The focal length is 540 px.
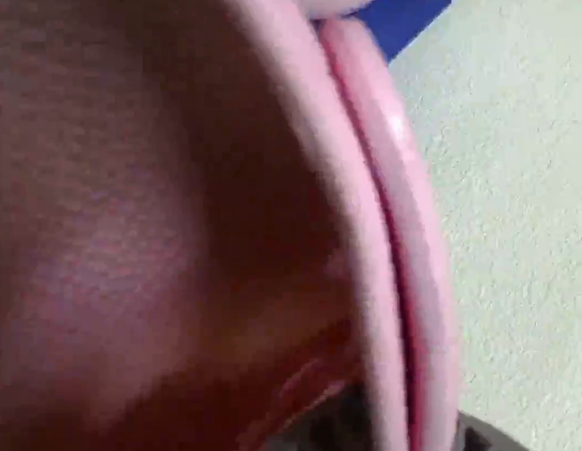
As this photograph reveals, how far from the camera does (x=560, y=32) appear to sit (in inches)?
14.49

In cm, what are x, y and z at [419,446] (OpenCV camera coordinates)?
(2.1, 3.7, 8.6)

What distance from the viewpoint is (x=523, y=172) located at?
1.068ft

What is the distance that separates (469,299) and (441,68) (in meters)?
0.177

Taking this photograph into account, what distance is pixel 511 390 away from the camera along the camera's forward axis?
0.270 m

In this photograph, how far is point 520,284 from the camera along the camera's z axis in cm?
29.4

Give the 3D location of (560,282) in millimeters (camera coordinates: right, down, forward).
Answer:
(155, 32, 288)

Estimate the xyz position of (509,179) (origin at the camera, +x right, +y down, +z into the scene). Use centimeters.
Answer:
(13.7, -3.2, 32.6)

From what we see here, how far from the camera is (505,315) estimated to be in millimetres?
289

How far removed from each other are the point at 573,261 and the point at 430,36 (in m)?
0.205

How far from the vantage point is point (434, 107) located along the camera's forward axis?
1.199ft

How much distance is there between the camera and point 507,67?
14.38 inches

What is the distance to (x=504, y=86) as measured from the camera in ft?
1.175

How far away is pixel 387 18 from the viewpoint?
0.333m
